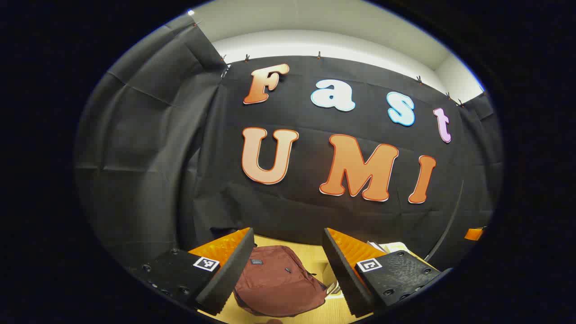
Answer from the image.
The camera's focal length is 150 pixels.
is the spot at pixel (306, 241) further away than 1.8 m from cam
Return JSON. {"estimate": false}
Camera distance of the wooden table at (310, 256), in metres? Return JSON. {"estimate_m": 0.599}
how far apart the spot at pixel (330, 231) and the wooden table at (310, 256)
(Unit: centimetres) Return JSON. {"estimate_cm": 67.0}
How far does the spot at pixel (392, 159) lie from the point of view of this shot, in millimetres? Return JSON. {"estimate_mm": 570}
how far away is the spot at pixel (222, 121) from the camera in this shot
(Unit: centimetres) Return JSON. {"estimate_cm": 71.0}
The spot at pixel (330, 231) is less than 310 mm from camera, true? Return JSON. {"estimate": true}
